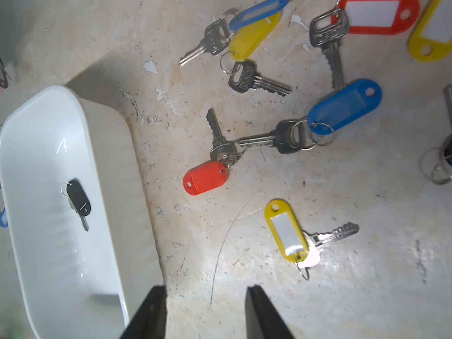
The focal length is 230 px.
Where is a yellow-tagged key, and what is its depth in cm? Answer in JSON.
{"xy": [279, 217], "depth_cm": 18.6}
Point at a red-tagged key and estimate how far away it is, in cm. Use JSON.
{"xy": [206, 177], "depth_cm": 21.4}
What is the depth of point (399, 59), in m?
0.149
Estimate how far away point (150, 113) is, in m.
0.241
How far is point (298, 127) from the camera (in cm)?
17.7
